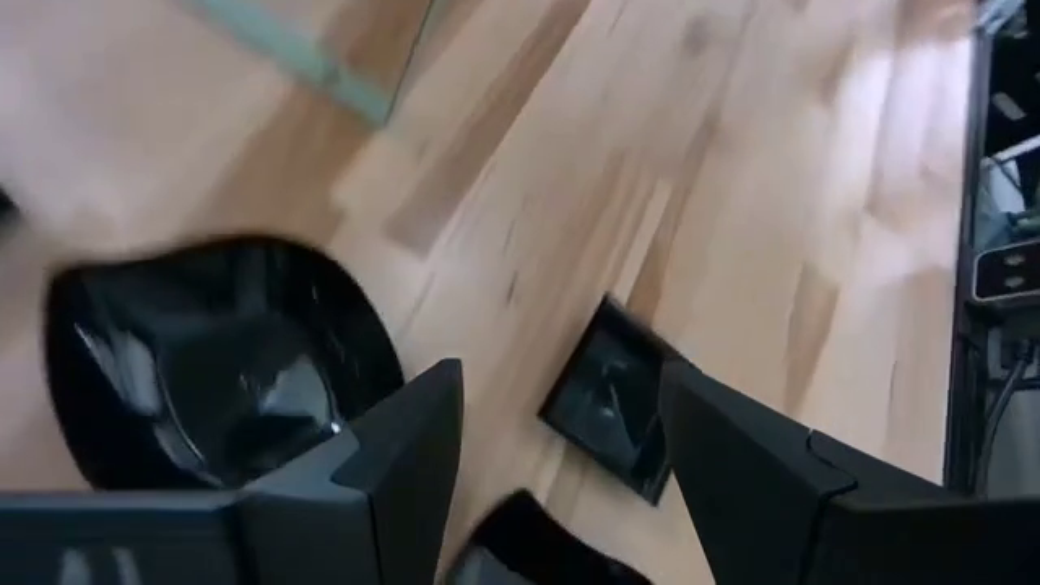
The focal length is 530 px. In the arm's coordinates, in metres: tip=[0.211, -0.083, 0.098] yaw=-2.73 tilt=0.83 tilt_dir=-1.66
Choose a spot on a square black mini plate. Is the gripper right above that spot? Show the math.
Square black mini plate: pixel (602, 403)
Spot straight below the gripper: (429, 432)
Error right in the image: about 0.064 m
Error up in the image: about 0.011 m
Image right, in the arm's axes = (cos(yaw), sin(yaw)) = (cos(-2.73), sin(-2.73)) = (-0.916, -0.400)
Image up, in the arm's axes = (-sin(yaw), cos(yaw)) = (0.400, -0.916)
Move = error right * image right + error up * image up = 0.064 * (-0.916, -0.400) + 0.011 * (0.400, -0.916) = (-0.054, -0.036) m
Target = tip + move = (0.211, -0.083) + (-0.054, -0.036) = (0.157, -0.119) m
Length of the move = sqrt((-0.054)^2 + (-0.036)^2) = 0.065 m
Lined up (within 0.02 m)? 0.065 >= 0.02, so no
